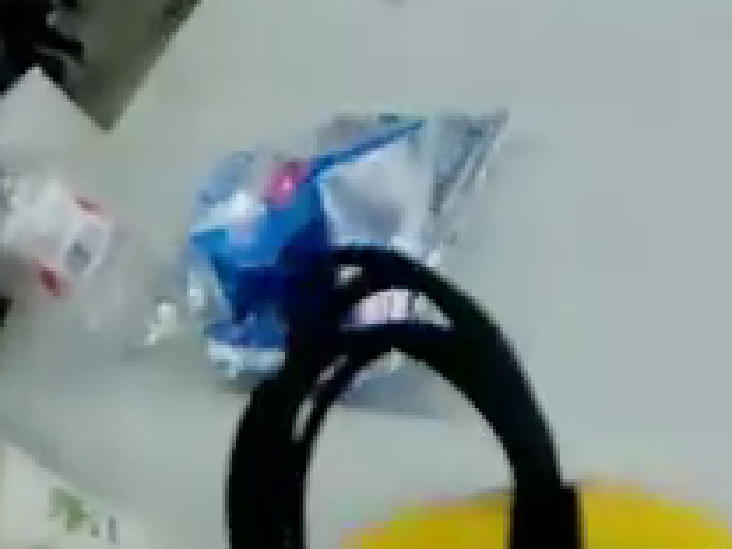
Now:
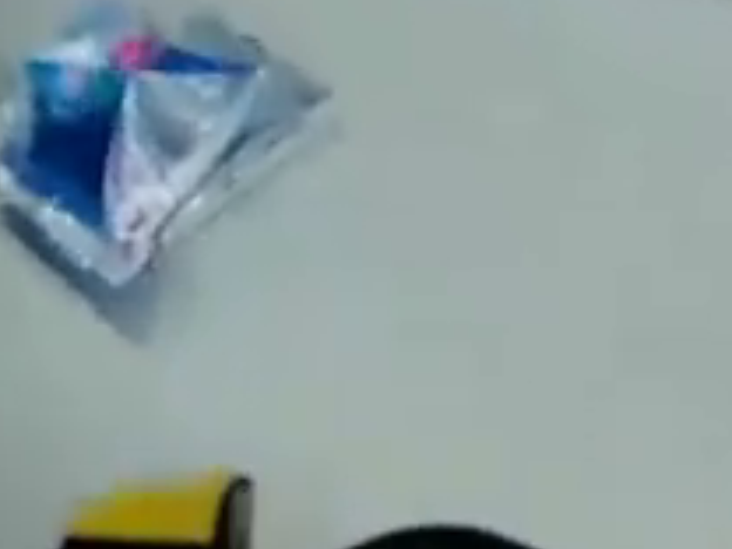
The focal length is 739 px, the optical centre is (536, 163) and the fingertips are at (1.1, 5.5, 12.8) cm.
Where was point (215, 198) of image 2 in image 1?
[445, 253]
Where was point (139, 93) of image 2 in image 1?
[332, 189]
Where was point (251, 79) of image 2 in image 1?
[424, 131]
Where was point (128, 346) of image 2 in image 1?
[425, 424]
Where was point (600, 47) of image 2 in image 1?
out of view
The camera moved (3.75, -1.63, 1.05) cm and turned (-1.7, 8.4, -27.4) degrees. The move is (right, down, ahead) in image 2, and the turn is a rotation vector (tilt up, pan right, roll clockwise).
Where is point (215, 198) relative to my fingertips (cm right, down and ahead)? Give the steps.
Same point in image 1: (445, 253)
Lens distortion: too large to triangulate
Depth ~ 26.4 cm
Right of the camera ~ -12.3 cm
Down from the camera ~ 1.3 cm
Offset = (right, down, depth) - fingertips = (-12.3, 1.3, 26.4) - (1.1, 5.5, 12.8) = (-13.4, -4.2, 13.6) cm
Is that point where the fingertips would close? no
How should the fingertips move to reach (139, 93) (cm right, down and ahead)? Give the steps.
Same point in image 1: (332, 189)
Lens distortion: too large to triangulate
Depth ~ 22.8 cm
Right of the camera ~ -13.7 cm
Down from the camera ~ -2.4 cm
Offset = (right, down, depth) - fingertips = (-13.7, -2.4, 22.8) - (1.1, 5.5, 12.8) = (-14.8, -7.9, 10.0) cm
Is that point where the fingertips would close? no
